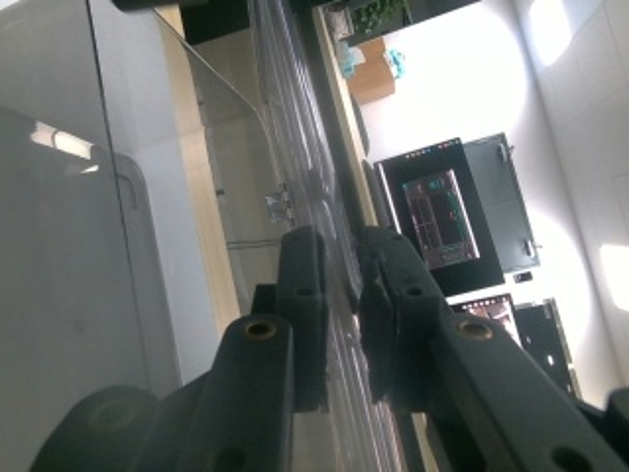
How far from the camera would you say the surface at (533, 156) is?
402.6 centimeters
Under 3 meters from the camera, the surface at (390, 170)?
yes
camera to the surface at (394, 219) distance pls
175.9 centimeters
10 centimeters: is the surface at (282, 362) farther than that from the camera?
no
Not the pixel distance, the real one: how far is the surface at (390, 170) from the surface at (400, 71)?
282.4 centimeters
